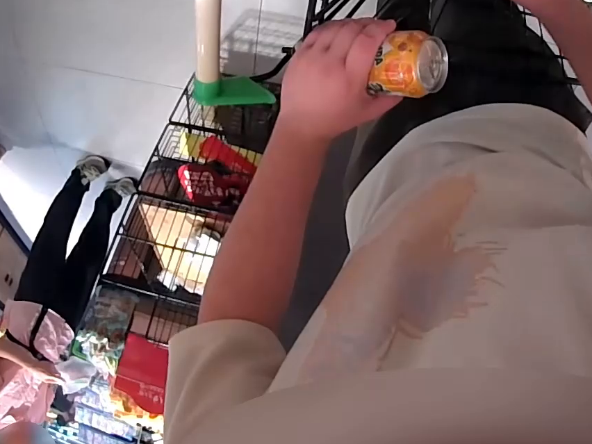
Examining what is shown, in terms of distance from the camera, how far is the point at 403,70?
35.6 centimetres

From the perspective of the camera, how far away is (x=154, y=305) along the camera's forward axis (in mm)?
1703

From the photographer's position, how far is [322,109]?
0.398m

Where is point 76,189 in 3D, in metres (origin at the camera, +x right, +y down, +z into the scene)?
(-1.239, -0.142, 2.169)

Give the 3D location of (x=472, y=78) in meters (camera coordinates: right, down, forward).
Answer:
(0.248, -0.198, 0.537)

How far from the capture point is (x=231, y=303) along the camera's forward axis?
0.429m

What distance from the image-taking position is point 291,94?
1.388 feet

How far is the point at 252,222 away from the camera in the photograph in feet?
1.394

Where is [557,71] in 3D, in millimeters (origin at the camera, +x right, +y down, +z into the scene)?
(368, -204, 492)

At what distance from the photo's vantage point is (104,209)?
225.3cm

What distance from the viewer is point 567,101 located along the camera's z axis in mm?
481

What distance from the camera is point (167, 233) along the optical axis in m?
1.224
